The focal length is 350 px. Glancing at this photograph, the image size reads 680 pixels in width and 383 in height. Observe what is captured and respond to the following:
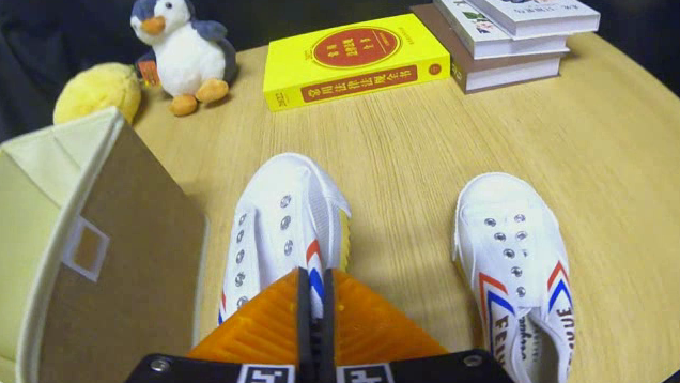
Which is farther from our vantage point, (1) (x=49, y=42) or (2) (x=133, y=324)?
(1) (x=49, y=42)

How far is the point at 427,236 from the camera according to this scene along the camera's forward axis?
0.306m

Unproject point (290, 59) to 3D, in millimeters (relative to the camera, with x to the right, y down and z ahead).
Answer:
(-77, -236, 509)

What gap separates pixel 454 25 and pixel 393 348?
0.542 metres

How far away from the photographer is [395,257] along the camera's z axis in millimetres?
300

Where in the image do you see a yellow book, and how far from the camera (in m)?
(356, 61), 0.467 m

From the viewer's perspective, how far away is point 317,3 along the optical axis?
0.649m

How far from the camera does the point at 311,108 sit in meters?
0.480

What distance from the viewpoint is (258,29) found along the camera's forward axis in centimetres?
69.7

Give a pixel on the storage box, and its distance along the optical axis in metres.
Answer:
(89, 264), 0.175 metres

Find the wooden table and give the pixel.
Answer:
[623, 157]

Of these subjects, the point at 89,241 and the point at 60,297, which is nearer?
the point at 60,297

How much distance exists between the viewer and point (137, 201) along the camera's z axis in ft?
0.798

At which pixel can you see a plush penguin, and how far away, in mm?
(180, 50), 464 mm

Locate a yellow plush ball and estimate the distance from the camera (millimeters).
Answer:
(98, 91), 450 millimeters

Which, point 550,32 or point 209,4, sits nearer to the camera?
point 550,32

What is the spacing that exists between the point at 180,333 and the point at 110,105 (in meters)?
0.435

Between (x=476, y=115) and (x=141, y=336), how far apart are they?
431 mm

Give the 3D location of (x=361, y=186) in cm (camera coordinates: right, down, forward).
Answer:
(2.3, -0.5, 36.5)

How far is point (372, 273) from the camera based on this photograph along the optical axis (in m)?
0.294

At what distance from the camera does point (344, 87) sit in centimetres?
46.8

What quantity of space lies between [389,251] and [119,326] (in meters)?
0.225
